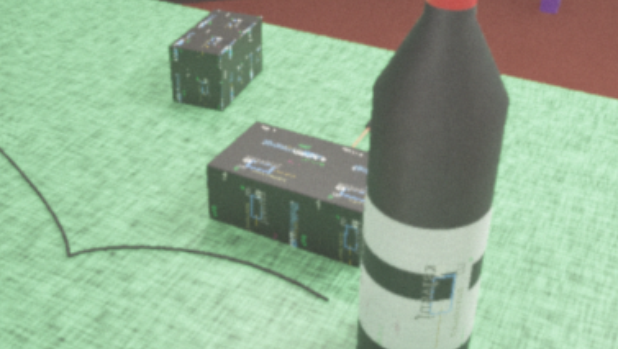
### I'd like the distance from the camera to the bottle located at [430, 192]. I need it in centimeters. A rough figure will do. Number only.
49

### What's the range from the camera to the surface at [353, 212]? I need it in centimeters. A rough figure will do. Number only.
68

### What is the direct line distance between the bottle located at [430, 192] and the box located at [292, 190]? I need it in centimeters. A rough figure will do. Number only.
23

